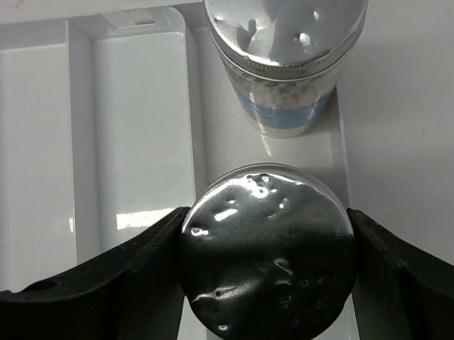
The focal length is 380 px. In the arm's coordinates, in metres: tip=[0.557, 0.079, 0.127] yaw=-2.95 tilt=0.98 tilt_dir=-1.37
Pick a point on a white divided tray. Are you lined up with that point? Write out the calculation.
White divided tray: at (127, 127)
Where the gripper would land, going straight down: (267, 216)
Offset right in the picture ≈ -0.106 m
Offset up in the picture ≈ 0.062 m
Picture right, in the arm's axes = (cos(yaw), sin(yaw)) = (cos(-2.95), sin(-2.95)) = (-0.982, -0.190)
Picture up, in the arm's axes = (-sin(yaw), cos(yaw)) = (0.190, -0.982)
Move = offset right × picture right + offset up × picture up = -0.106 × (-0.982, -0.190) + 0.062 × (0.190, -0.982) = (0.116, -0.041) m
Target = tip + move = (0.557, 0.079) + (0.116, -0.041) = (0.673, 0.038) m
Length of the move = √(0.116² + (-0.041)²) = 0.123 m
Lined up (within 0.02 m)? 0.123 ≥ 0.02, so no
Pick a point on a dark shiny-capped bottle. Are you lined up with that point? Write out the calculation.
Dark shiny-capped bottle: at (251, 290)
Where the gripper would land, going straight down: (267, 216)
Offset right in the picture ≈ -0.004 m
Offset up in the picture ≈ -0.022 m
Picture right, in the arm's axes = (cos(yaw), sin(yaw)) = (cos(-2.95), sin(-2.95)) = (-0.982, -0.190)
Picture up, in the arm's axes = (-sin(yaw), cos(yaw)) = (0.190, -0.982)
Move = offset right × picture right + offset up × picture up = -0.004 × (-0.982, -0.190) + (-0.022) × (0.190, -0.982) = (0.000, 0.022) m
Target = tip + move = (0.557, 0.079) + (0.000, 0.022) = (0.557, 0.101) m
Length of the move = √(0.000² + 0.022²) = 0.022 m
Lined up (within 0.02 m)? 0.022 ≥ 0.02, so no
